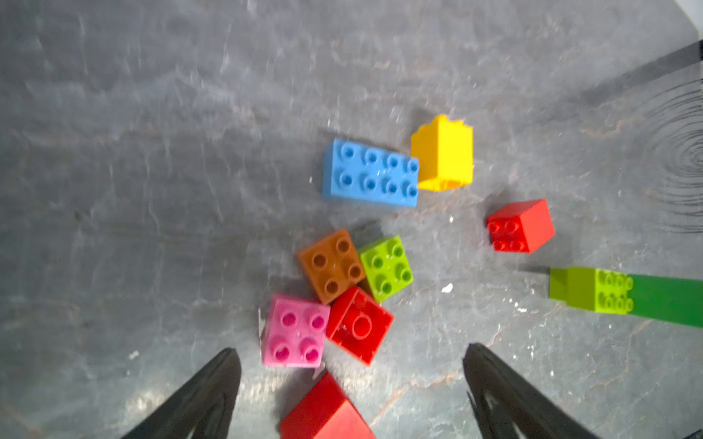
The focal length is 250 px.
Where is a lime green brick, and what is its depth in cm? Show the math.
Location: (384, 259)
Edges: (377, 241), (394, 293)
Size in pixels = sqrt((394 - 377)^2 + (293 - 241)^2) = 55 px
Real size: about 3.4 cm
Depth = focal length * real size / size in pixels = 250 * 3.4 / 55 = 15.5 cm
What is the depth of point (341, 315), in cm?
14.0
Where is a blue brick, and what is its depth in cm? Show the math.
Location: (369, 174)
Edges: (368, 202), (374, 148)
Size in pixels = sqrt((374 - 368)^2 + (202 - 148)^2) = 54 px
Real size: about 3.2 cm
Depth = focal length * real size / size in pixels = 250 * 3.2 / 54 = 14.8 cm
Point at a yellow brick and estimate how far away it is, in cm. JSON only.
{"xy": [443, 141], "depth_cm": 16.8}
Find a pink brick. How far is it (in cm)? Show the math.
Location: (296, 323)
Edges: (265, 328), (324, 339)
Size in pixels = sqrt((324 - 265)^2 + (339 - 328)^2) = 60 px
Real size: about 3.3 cm
Depth = focal length * real size / size in pixels = 250 * 3.3 / 60 = 13.8 cm
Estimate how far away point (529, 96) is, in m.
0.262
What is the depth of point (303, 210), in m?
0.158
